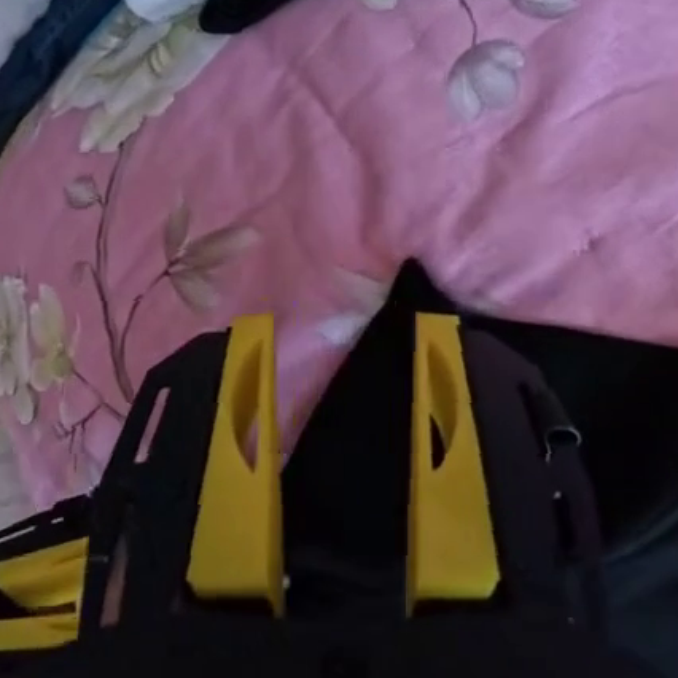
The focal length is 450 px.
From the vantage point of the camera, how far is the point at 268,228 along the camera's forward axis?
8.49 inches

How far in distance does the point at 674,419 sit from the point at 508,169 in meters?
0.118

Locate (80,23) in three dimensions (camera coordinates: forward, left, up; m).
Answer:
(0.287, 0.225, 0.267)

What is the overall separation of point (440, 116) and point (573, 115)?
5.7cm

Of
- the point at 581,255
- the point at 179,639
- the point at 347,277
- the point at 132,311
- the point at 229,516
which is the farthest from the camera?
the point at 132,311

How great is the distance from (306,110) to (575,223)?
0.141 m

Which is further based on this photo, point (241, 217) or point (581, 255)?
point (241, 217)

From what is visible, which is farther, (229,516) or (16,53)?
(16,53)

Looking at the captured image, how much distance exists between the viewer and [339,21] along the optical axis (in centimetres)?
20.0

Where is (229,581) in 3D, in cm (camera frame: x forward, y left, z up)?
(6.1, 1.6, -3.7)

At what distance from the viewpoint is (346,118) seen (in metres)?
0.199

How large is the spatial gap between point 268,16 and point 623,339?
257 millimetres

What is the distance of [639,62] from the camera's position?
13.8cm

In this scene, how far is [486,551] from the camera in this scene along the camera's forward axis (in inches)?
2.50

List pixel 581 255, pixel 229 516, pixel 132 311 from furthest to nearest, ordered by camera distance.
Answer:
pixel 132 311 → pixel 581 255 → pixel 229 516

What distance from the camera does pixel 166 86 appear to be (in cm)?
25.0

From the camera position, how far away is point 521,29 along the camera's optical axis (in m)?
0.158

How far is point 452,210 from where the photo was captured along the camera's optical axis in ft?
0.579

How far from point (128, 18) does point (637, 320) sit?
1.302ft

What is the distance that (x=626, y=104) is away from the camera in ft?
0.467

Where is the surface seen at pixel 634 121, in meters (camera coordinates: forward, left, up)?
(0.142, -0.118, 0.085)

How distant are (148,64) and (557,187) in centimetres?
27.4

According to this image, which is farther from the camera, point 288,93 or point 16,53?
point 16,53
